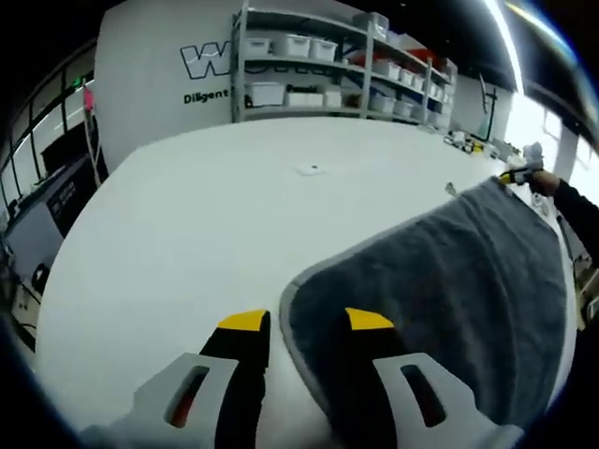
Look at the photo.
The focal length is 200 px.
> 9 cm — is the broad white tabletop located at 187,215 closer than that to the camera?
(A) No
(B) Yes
A
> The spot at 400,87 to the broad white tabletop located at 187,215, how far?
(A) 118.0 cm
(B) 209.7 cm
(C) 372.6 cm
C
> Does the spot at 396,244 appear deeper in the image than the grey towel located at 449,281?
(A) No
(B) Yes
B
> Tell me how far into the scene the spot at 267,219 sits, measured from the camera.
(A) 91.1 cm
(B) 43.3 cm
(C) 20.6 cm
C
